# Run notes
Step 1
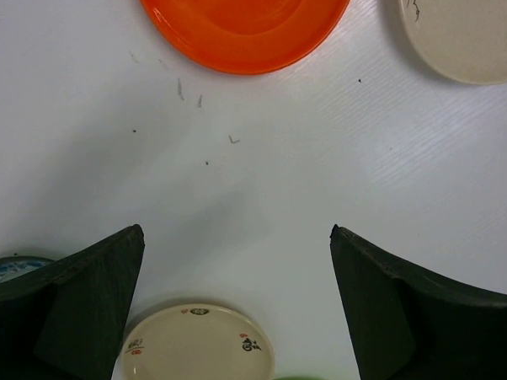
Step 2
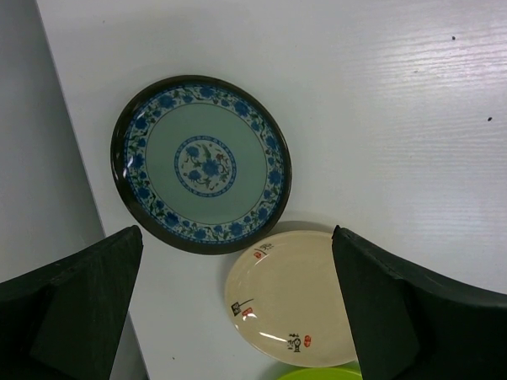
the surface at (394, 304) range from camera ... 86 millimeters
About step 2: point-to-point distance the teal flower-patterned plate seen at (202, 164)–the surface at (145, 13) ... 120 millimeters
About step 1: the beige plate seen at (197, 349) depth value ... 334 millimeters
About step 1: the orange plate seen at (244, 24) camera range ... 236 millimeters
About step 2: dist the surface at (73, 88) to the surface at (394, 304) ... 292 millimeters
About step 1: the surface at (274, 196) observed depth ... 287 millimeters
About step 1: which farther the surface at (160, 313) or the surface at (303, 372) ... The surface at (303, 372)
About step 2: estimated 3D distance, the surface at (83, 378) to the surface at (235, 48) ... 220 millimeters
